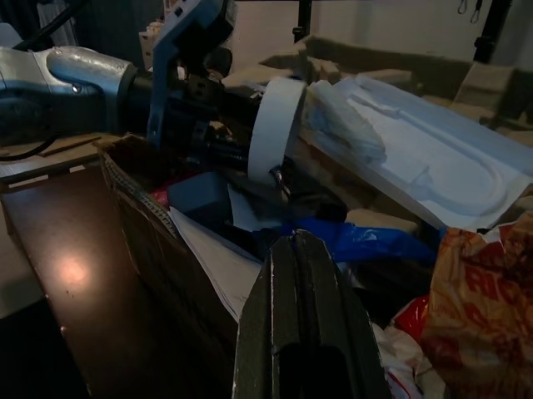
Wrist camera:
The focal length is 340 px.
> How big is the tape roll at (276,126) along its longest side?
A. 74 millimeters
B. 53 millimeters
A. 74 millimeters
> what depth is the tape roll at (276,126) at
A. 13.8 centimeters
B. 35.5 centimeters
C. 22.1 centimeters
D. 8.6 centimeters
C. 22.1 centimeters
